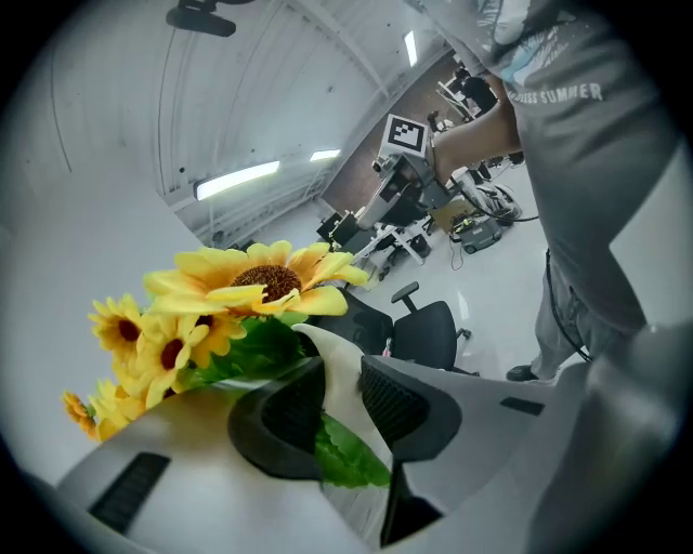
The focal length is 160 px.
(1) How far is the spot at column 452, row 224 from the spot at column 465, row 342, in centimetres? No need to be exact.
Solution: 107 centimetres
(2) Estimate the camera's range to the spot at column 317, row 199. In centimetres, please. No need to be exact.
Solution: 414 centimetres
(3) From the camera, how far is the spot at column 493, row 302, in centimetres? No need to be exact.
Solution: 93 centimetres
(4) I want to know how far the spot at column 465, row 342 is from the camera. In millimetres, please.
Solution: 931 millimetres
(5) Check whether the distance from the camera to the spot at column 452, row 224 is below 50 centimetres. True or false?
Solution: false
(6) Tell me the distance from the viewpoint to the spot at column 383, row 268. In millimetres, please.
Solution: 2724 millimetres
